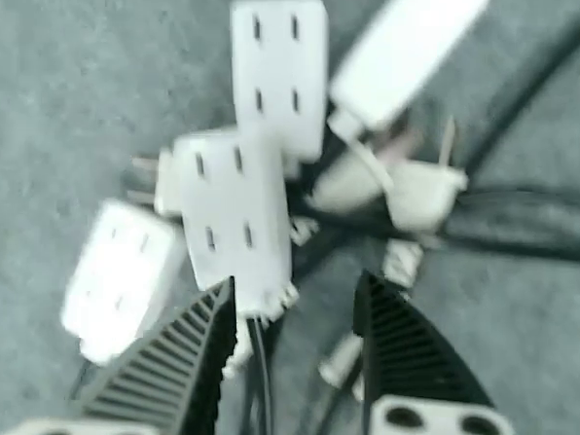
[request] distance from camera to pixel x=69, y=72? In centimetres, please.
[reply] 16.6 centimetres, roughly.
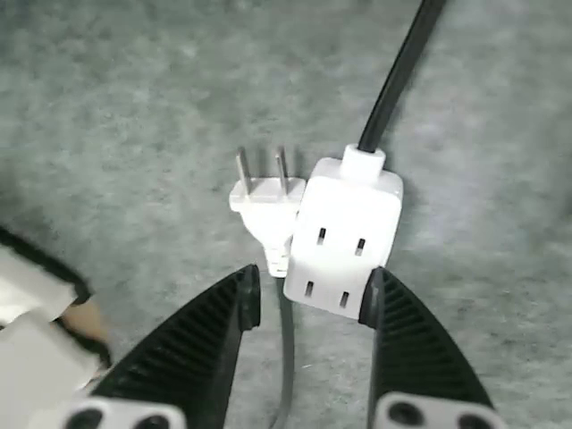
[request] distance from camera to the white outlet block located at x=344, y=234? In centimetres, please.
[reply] 12.5 centimetres, roughly.
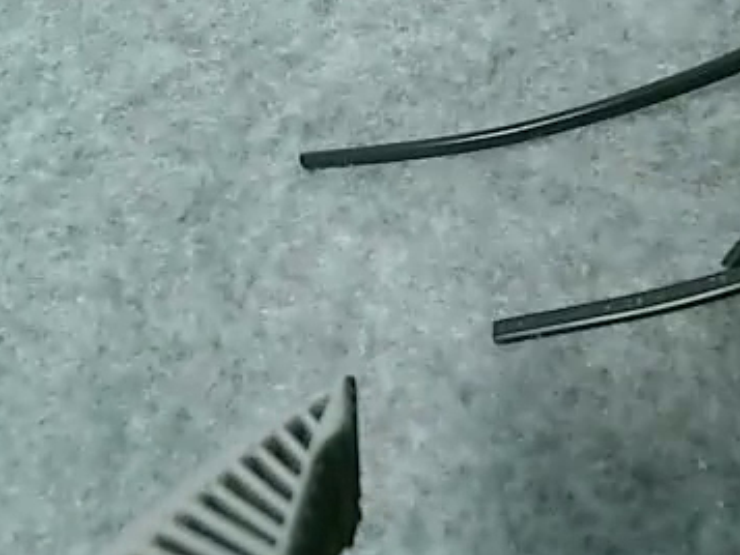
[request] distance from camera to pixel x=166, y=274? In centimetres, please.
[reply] 18.9 centimetres, roughly.
